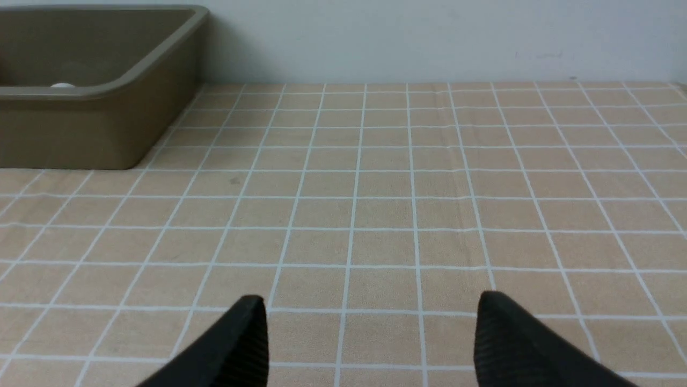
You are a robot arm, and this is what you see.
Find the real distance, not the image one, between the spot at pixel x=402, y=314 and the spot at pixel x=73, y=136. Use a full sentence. The straight-line distance between the spot at pixel x=402, y=314 and the spot at pixel x=73, y=136 is 308 millimetres.
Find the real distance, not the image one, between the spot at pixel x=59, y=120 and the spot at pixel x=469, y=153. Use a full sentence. The straight-line distance between the spot at pixel x=59, y=120 and the spot at pixel x=469, y=153 is 343 millimetres.
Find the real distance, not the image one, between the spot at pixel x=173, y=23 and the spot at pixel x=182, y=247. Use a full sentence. The straight-line distance between the spot at pixel x=173, y=23 and the spot at pixel x=182, y=247 is 301 millimetres.
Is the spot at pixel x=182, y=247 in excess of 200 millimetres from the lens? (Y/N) Y
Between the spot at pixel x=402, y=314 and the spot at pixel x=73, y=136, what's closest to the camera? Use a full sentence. Of the spot at pixel x=402, y=314 and the spot at pixel x=73, y=136, the lower depth value goes to the spot at pixel x=402, y=314.
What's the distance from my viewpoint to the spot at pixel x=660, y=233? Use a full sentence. The spot at pixel x=660, y=233 is at a depth of 346 millimetres.
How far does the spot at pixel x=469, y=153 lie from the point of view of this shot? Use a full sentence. From the viewpoint of this photo, the spot at pixel x=469, y=153 is 439 millimetres away.
